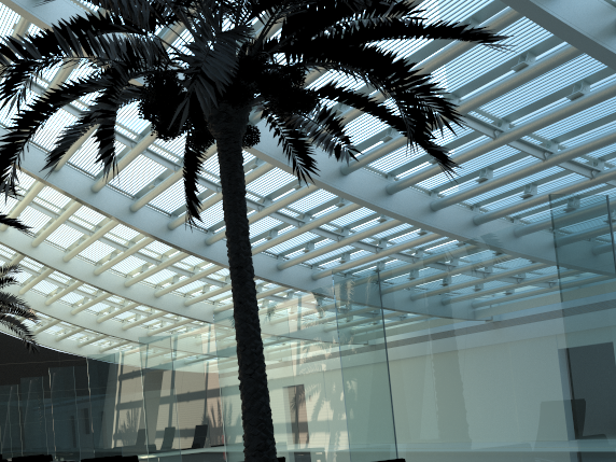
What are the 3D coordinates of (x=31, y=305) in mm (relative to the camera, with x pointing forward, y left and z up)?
(31421, 9444, -2515)

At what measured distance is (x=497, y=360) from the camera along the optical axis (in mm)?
7594

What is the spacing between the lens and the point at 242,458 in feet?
36.2

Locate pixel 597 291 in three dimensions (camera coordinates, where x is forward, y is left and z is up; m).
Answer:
(6.46, -1.92, -0.42)

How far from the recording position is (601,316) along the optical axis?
21.1 ft

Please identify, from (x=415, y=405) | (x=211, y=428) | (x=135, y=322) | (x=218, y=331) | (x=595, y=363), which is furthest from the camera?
(x=135, y=322)

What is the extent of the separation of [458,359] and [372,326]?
1.14m

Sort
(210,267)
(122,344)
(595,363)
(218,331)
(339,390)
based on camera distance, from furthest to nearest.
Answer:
(122,344) → (210,267) → (218,331) → (339,390) → (595,363)

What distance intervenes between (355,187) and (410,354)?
820 centimetres

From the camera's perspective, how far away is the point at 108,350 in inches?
1518

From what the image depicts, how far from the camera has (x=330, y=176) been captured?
16376mm

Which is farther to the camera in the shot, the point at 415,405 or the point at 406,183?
the point at 406,183

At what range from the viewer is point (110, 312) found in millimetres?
31102

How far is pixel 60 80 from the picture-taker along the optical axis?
1652cm

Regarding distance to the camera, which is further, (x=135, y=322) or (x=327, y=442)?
(x=135, y=322)

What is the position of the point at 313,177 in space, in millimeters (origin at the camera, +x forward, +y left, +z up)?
(16209, -84, 890)

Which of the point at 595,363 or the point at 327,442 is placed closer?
the point at 595,363

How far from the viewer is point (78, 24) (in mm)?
9505

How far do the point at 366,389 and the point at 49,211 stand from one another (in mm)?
16248

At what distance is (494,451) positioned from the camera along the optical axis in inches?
299

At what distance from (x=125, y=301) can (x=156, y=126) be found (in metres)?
21.4

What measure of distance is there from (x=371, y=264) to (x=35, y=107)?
552 inches

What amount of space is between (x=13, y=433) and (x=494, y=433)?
1846cm
